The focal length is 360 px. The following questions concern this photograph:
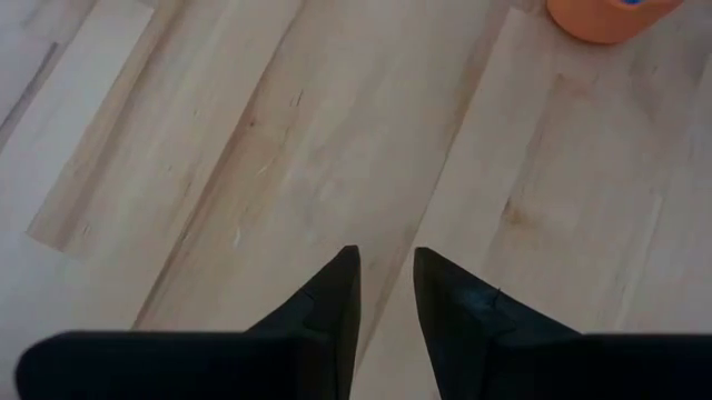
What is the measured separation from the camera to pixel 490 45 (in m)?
0.252

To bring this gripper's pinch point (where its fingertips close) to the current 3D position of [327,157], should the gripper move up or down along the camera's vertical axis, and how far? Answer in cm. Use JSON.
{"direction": "up", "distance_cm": 5.0}

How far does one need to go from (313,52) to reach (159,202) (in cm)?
14.5

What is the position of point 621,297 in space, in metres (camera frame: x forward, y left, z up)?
(0.228, -0.168, -0.060)

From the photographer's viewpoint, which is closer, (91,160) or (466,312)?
(466,312)

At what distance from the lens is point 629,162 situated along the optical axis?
0.240m

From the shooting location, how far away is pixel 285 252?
231 millimetres

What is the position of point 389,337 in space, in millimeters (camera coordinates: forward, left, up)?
(224, -20, -83)

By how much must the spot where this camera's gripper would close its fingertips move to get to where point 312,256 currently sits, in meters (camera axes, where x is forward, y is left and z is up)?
(0.121, 0.040, -0.014)

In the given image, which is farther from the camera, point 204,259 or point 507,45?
point 507,45

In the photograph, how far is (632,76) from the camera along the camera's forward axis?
24.9 cm

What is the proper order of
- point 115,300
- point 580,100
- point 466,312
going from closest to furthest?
1. point 466,312
2. point 115,300
3. point 580,100

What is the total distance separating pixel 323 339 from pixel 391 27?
24.8 centimetres

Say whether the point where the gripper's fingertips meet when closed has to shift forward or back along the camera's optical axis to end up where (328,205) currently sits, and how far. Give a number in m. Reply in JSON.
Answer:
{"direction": "forward", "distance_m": 0.126}

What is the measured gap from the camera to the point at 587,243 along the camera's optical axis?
233 millimetres

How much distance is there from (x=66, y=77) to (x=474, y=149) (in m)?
0.286

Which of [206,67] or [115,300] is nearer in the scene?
[115,300]

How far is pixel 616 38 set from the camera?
0.237 metres

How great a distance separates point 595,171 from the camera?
0.239 meters

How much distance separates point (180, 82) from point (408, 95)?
0.158 m

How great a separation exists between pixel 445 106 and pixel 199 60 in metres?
0.174

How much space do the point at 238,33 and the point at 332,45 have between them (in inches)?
2.62

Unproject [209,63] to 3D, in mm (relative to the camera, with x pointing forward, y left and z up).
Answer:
(249, 104, 98)

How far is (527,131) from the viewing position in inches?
9.57

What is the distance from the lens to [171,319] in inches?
8.85

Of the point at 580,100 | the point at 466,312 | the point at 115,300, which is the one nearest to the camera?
the point at 466,312

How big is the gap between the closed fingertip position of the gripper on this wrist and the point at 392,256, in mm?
123
